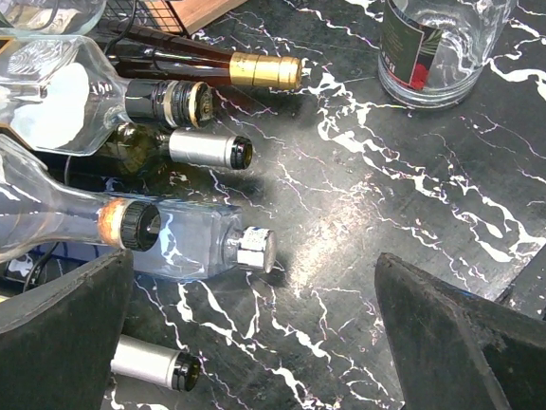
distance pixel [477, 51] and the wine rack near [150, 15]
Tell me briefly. Best guess: 353 mm.
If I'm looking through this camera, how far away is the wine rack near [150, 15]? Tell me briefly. Looks like 473 mm.
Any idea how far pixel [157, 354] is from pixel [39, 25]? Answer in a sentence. It comes to 262 mm.
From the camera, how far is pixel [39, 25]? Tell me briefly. Close to 296 mm.
